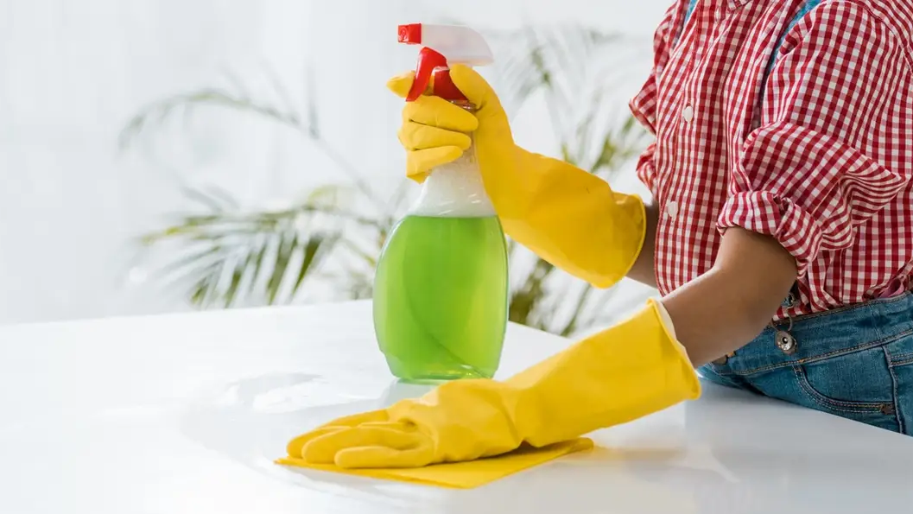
Does pixel column 642, row 390 appear deeper in the image than pixel column 705, row 76? Write 1 for yes and 0 for no.
=> 0
Of the two, the blue denim jeans at pixel column 865, row 369 and pixel column 560, row 415, which one is farther back? Reply in plain English.
=> Of the blue denim jeans at pixel column 865, row 369 and pixel column 560, row 415, the one sitting further away is the blue denim jeans at pixel column 865, row 369.
Can you tell how far the spray bottle at pixel column 445, row 246 is from the camera, in meters? Reply in plain English.
=> Seen from the camera, the spray bottle at pixel column 445, row 246 lies at a depth of 1.51 meters.
Give the depth of pixel column 605, row 371 relative to the camera. (Unit: meters) Reply in plain English.
=> From the lens, pixel column 605, row 371 is about 1.40 meters away.
